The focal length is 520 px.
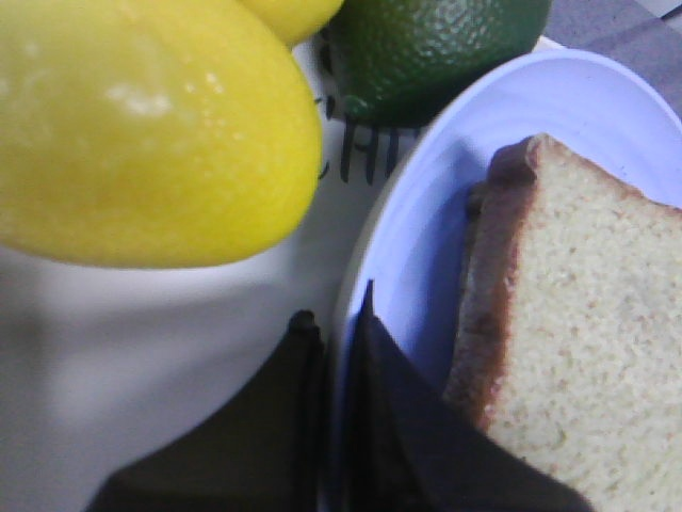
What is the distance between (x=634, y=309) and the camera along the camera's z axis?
0.160 meters

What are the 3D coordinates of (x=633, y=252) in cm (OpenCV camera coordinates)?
(9.0, 0.6, 16.3)

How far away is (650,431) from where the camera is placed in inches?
6.10

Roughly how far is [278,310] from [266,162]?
2.67 inches

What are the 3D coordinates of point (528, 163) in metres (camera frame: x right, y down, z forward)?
(0.053, -0.020, 0.150)

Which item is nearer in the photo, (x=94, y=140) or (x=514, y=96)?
(x=94, y=140)

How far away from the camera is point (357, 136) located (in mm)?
189

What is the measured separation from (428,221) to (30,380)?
0.117 meters

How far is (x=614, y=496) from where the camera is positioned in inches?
5.71

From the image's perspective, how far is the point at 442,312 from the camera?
0.569 ft

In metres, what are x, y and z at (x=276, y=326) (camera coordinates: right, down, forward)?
(-0.019, 0.027, 0.151)

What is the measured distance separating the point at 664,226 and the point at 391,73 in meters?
0.101

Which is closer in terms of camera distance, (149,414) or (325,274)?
(149,414)

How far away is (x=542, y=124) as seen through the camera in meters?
0.196

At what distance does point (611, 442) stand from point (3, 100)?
0.532ft

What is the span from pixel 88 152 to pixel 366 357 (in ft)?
0.194

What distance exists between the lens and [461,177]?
180 millimetres

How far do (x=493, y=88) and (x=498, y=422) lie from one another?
97mm

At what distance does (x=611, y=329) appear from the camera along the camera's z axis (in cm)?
15.4

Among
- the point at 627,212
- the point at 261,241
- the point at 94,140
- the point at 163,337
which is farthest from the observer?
the point at 627,212

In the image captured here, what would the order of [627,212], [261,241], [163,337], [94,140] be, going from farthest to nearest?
[627,212]
[163,337]
[261,241]
[94,140]

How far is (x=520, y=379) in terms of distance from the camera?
0.137 metres

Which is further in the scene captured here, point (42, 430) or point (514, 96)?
point (514, 96)
